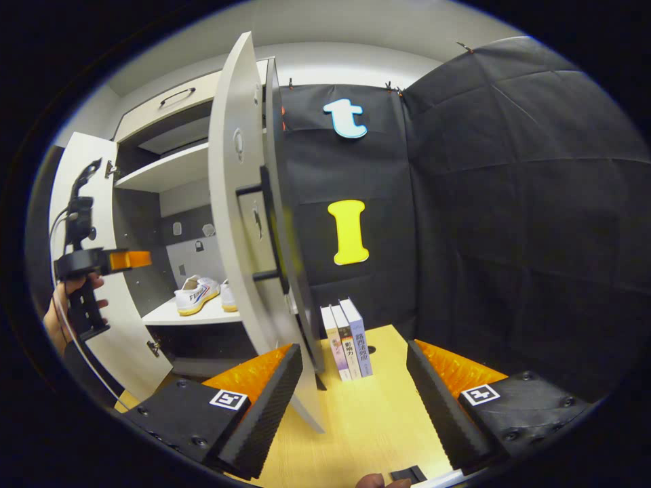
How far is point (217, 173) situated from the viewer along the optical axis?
16.2cm

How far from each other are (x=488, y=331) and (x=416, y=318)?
0.471 meters

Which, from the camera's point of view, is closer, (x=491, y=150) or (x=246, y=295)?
(x=246, y=295)

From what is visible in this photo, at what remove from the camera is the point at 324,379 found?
53.6cm

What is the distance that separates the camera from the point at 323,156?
0.872 metres

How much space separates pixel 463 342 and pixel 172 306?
1.097 meters

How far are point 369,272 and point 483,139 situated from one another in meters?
0.768

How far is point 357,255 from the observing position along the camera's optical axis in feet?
2.982

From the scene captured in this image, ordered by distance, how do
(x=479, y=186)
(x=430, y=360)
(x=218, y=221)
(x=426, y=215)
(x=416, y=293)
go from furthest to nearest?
1. (x=416, y=293)
2. (x=426, y=215)
3. (x=479, y=186)
4. (x=218, y=221)
5. (x=430, y=360)

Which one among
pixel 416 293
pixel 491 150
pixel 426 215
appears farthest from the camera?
pixel 416 293

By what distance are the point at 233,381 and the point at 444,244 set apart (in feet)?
2.911

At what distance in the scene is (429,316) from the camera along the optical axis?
90.6cm

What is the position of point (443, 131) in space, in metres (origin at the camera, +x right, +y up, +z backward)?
(0.461, 0.531, -0.678)

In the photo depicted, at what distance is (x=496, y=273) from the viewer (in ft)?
1.790

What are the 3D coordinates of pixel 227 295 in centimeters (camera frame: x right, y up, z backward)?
(-23.6, -13.4, -46.8)

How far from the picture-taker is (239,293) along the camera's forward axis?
0.575 ft

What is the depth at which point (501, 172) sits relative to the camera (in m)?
0.474

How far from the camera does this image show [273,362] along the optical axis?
0.112 meters

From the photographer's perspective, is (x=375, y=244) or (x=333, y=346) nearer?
(x=333, y=346)

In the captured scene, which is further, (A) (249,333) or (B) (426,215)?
(B) (426,215)

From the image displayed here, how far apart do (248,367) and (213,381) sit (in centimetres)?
2.6

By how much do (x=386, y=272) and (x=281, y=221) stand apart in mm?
683

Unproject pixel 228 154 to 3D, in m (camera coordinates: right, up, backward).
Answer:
(-0.093, 0.095, -0.175)
